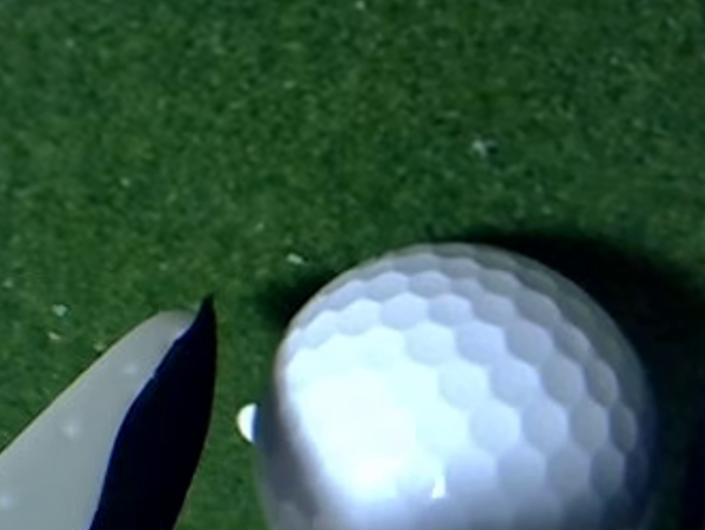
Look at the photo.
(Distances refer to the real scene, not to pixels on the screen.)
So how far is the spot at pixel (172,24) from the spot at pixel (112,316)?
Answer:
The distance separating the spot at pixel (172,24) and the spot at pixel (112,316) is roughly 0.047 meters.
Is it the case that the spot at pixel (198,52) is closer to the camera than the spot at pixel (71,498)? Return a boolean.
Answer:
false
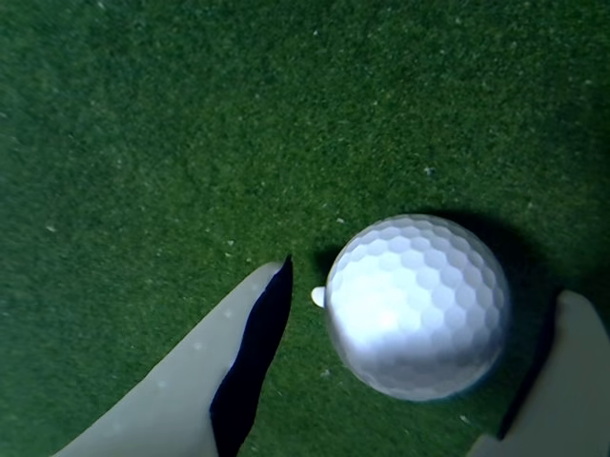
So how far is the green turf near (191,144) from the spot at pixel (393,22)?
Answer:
The distance separating the green turf near (191,144) and the spot at pixel (393,22) is roughly 0.065 meters.
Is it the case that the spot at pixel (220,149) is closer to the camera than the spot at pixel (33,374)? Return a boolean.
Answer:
true
